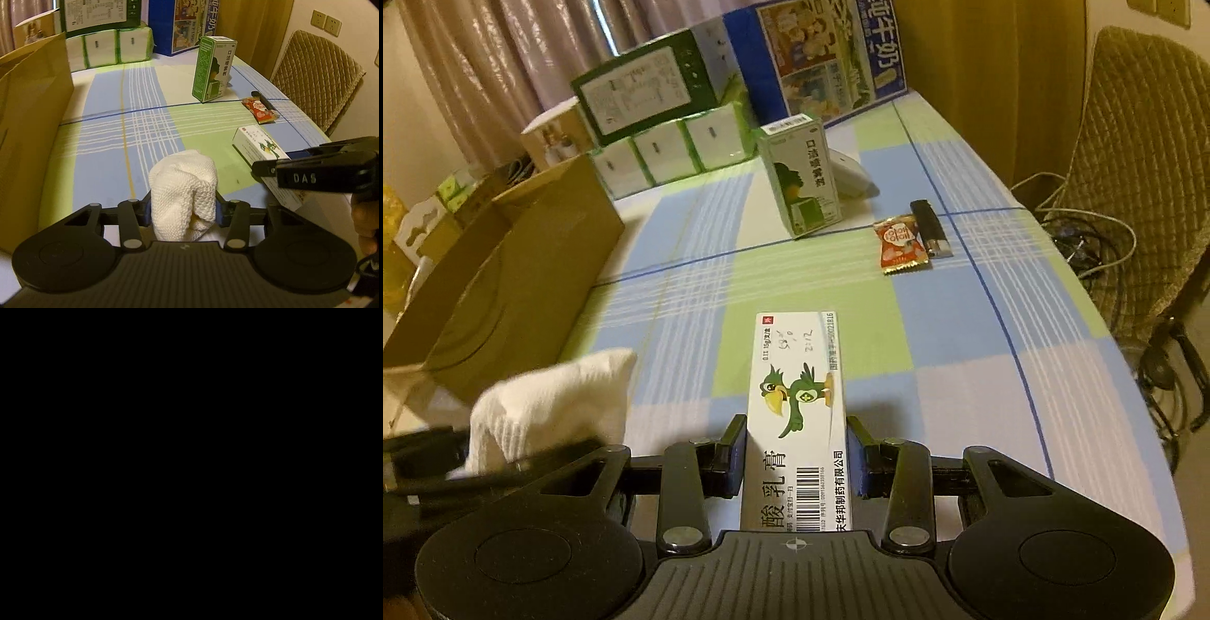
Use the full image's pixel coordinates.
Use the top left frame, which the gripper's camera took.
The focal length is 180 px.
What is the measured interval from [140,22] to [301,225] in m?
0.474

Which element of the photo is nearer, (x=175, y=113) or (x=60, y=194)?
(x=60, y=194)

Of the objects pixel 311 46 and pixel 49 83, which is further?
pixel 311 46

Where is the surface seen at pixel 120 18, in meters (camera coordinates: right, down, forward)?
(-0.154, -0.313, 0.313)

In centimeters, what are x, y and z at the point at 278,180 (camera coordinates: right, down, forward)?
(8.0, 2.6, 13.6)

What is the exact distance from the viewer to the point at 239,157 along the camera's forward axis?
0.231 metres

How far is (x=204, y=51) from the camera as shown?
24.5cm

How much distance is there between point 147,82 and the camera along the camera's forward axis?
342 millimetres

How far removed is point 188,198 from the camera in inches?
4.31

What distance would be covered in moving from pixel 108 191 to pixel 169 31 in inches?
16.94

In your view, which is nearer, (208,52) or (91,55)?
(208,52)

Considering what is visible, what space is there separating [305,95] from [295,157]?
0.700 meters

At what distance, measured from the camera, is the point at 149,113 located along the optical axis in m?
0.276

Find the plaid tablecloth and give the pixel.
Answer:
(132,123)

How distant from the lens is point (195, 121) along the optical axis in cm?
27.4

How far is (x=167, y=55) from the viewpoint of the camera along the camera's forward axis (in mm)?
454

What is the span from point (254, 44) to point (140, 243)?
94.5 centimetres

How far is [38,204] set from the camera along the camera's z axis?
0.144 m
